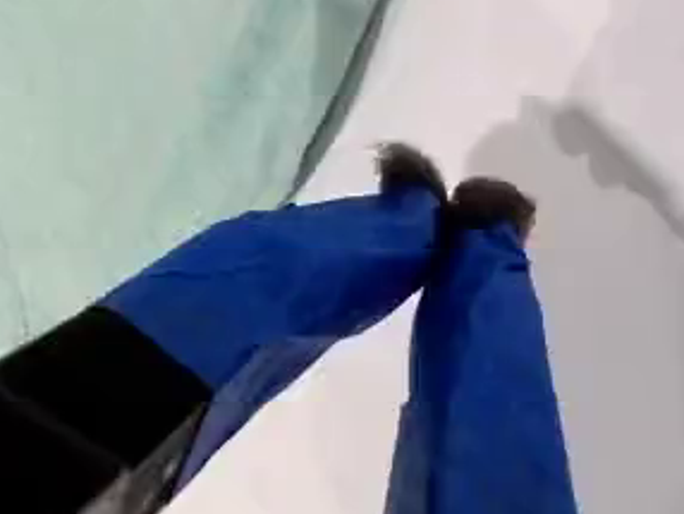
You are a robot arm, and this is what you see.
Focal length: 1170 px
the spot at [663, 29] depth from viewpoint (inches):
8
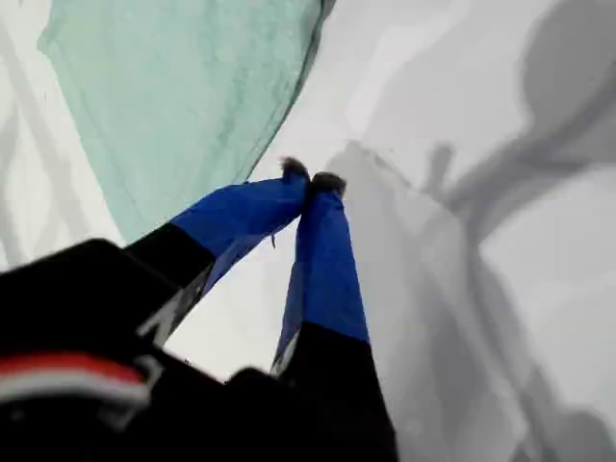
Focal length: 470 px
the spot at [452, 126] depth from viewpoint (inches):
8
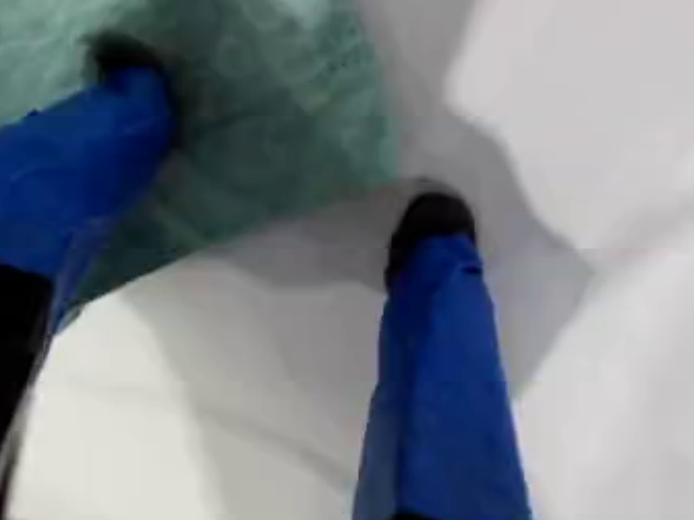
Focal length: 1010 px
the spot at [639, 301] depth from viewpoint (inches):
8
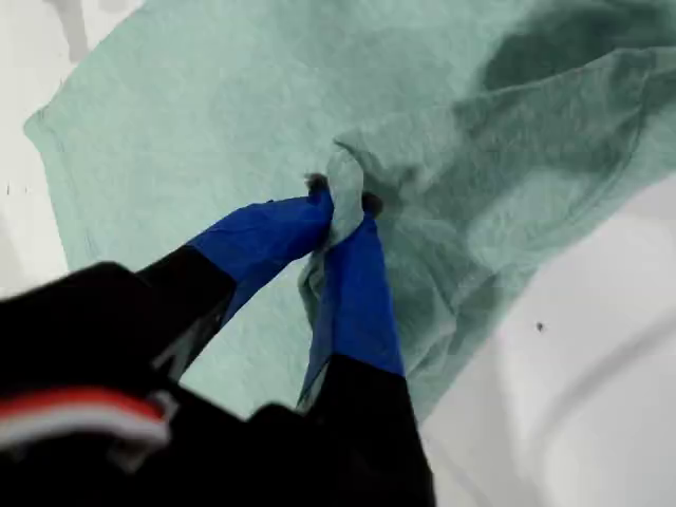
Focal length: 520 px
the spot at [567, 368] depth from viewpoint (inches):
9
